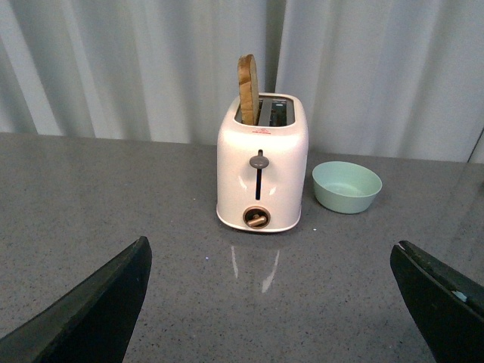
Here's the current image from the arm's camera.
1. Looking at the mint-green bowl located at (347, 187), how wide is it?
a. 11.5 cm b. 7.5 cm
a
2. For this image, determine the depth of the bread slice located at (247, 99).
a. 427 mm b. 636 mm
a
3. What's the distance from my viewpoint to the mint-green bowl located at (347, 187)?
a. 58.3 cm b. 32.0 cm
a
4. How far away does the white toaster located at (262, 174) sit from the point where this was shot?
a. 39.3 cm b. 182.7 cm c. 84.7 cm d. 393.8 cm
a
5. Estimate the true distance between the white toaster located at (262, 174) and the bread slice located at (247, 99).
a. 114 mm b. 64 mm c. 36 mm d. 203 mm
a
